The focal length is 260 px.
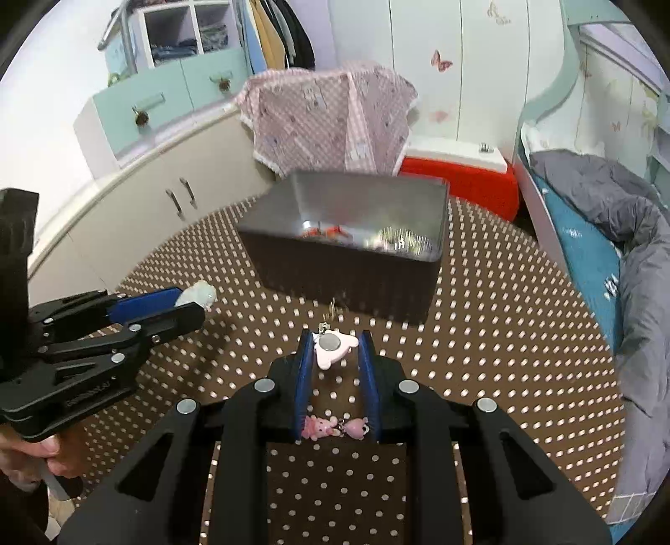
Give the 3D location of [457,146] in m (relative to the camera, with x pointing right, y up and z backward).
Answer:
(0.696, 0.714, -1.211)

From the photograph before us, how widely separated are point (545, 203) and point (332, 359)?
1.128 meters

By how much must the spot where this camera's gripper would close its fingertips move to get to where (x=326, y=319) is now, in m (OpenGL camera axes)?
(-0.007, 0.001, -0.067)

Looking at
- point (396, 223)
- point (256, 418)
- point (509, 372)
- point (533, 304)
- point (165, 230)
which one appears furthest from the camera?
point (165, 230)

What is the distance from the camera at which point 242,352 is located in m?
0.184

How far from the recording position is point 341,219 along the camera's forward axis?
0.849 ft

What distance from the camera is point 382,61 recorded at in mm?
1113

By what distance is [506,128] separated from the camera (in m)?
1.101

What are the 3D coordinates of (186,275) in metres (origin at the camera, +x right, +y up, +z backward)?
(-0.163, -0.002, -0.256)

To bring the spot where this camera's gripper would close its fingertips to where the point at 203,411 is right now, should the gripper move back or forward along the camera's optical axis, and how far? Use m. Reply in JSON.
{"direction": "back", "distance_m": 0.065}

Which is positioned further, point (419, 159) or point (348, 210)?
point (419, 159)

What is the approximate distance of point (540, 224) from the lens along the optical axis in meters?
0.811

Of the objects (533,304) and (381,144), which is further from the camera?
(381,144)

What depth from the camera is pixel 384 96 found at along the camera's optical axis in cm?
96.4

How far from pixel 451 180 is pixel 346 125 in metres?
0.680

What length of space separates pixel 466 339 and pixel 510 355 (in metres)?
0.038

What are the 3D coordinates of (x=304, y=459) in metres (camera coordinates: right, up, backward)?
(-0.018, -0.112, -0.126)

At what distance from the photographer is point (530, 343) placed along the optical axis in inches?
5.99

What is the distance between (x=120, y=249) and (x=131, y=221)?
8.8 centimetres

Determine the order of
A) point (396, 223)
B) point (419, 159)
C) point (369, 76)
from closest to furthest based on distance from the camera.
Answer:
point (396, 223), point (369, 76), point (419, 159)

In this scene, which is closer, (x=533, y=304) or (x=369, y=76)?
(x=533, y=304)

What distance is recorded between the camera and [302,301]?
0.213 meters

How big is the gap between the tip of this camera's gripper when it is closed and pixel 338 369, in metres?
0.047

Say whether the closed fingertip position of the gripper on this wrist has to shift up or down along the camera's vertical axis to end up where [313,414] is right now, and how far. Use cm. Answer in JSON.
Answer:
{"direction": "down", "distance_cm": 5.2}

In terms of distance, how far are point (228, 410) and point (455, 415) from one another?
0.220 ft

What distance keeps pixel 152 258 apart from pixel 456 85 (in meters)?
1.609

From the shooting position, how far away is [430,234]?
225 mm
